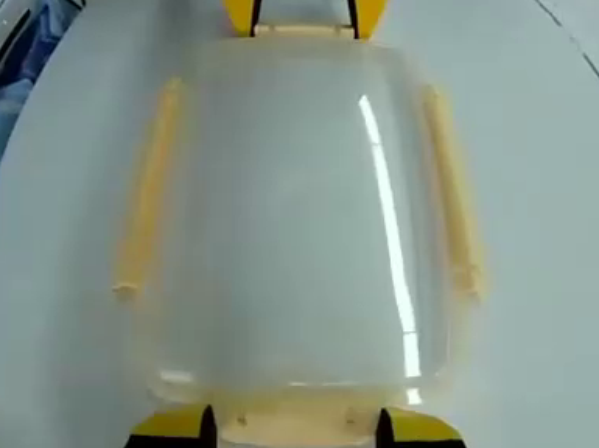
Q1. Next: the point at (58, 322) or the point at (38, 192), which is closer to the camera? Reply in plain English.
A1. Between the point at (58, 322) and the point at (38, 192), the lens is nearest to the point at (58, 322).

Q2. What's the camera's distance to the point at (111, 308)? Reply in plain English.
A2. The point at (111, 308) is at a depth of 12.7 centimetres.

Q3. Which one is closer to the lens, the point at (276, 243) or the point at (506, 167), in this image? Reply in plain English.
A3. In the comparison between the point at (276, 243) and the point at (506, 167), the closer to the camera is the point at (276, 243).

